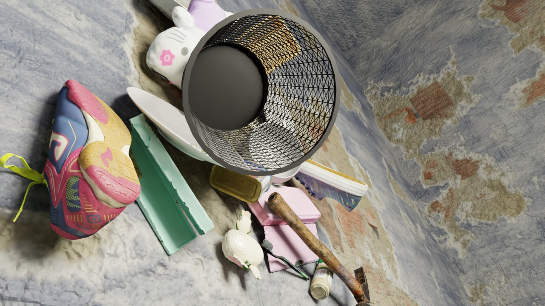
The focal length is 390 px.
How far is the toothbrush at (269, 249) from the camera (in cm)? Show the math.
Opposite edges: (262, 240), (305, 279)
Physical size across the line of sight ≈ 10.7 cm
Size in the image = √((305 - 262)² + (279 - 240)²) = 58 px
Depth = focal length · physical size / size in the image = 390 · 10.7 / 58 = 71.9 cm
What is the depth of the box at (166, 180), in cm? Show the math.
Opposite edges: (129, 119), (202, 234)
Physical size across the line of sight ≈ 19.1 cm
Size in the image = √((202 - 129)² + (234 - 119)²) = 136 px
Depth = focal length · physical size / size in the image = 390 · 19.1 / 136 = 54.8 cm
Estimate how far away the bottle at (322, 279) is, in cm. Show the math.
Opposite edges: (325, 263), (315, 299)
Physical size across the line of sight ≈ 7.6 cm
Size in the image = √((325 - 315)² + (299 - 263)²) = 37 px
Depth = focal length · physical size / size in the image = 390 · 7.6 / 37 = 80.1 cm
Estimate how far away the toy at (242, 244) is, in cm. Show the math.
Opposite edges: (240, 214), (261, 278)
Physical size across the line of sight ≈ 10.8 cm
Size in the image = √((261 - 240)² + (278 - 214)²) = 67 px
Depth = focal length · physical size / size in the image = 390 · 10.8 / 67 = 62.9 cm
